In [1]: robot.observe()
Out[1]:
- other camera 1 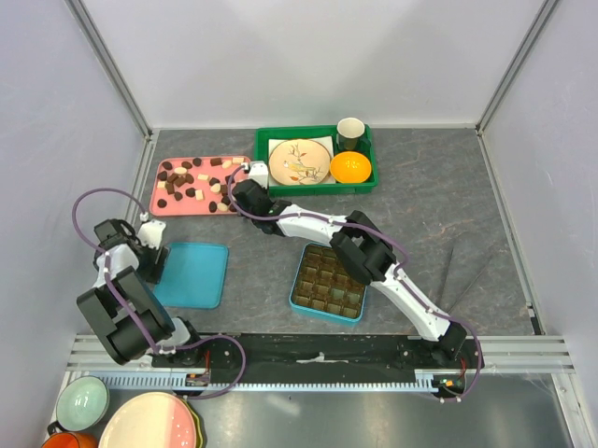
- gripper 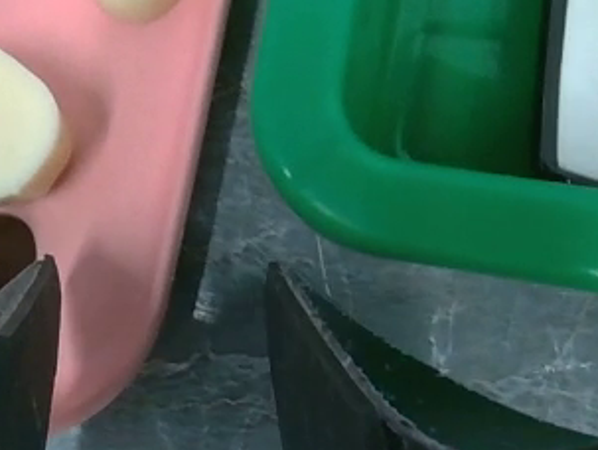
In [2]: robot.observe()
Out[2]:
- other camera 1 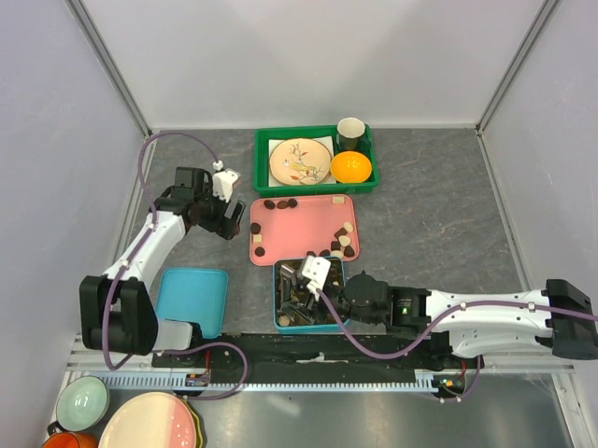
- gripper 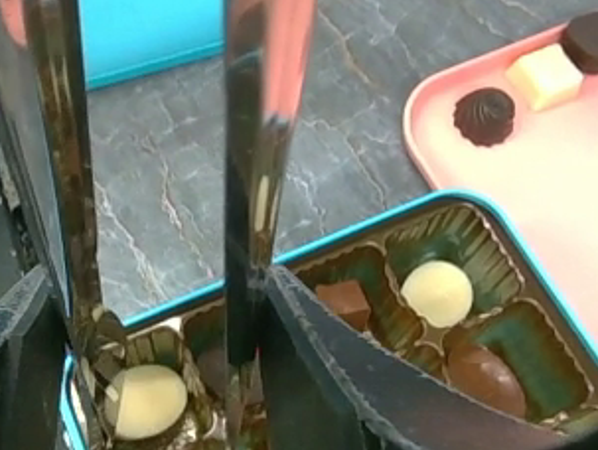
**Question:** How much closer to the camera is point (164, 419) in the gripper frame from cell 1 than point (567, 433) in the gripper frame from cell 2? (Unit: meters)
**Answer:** 0.147

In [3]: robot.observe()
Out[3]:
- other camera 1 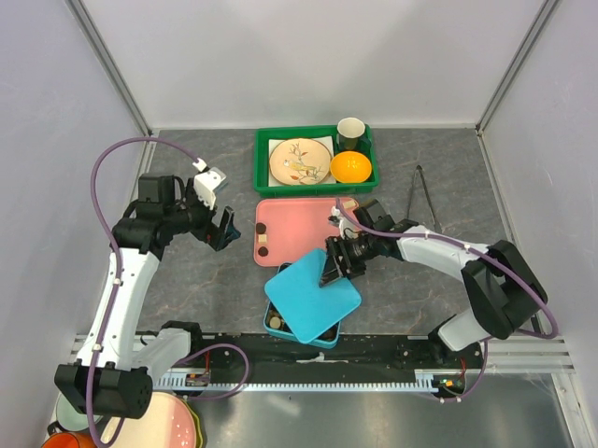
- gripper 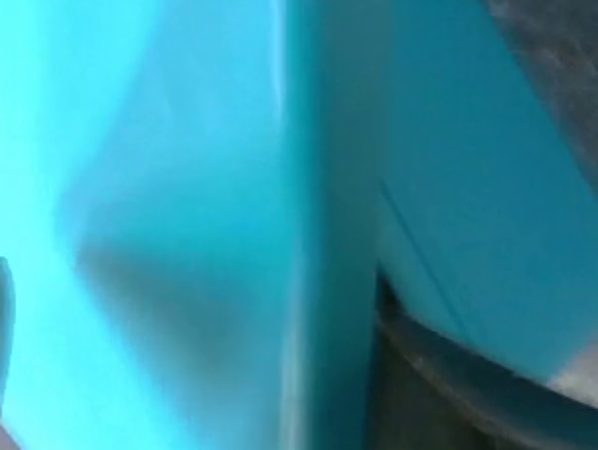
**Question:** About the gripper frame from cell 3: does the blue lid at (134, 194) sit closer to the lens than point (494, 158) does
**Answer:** Yep.

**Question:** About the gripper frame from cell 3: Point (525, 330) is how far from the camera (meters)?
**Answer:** 0.135

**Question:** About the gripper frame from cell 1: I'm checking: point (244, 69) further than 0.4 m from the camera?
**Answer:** Nope.

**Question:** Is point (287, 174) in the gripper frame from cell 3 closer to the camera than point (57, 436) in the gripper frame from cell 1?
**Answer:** Yep.

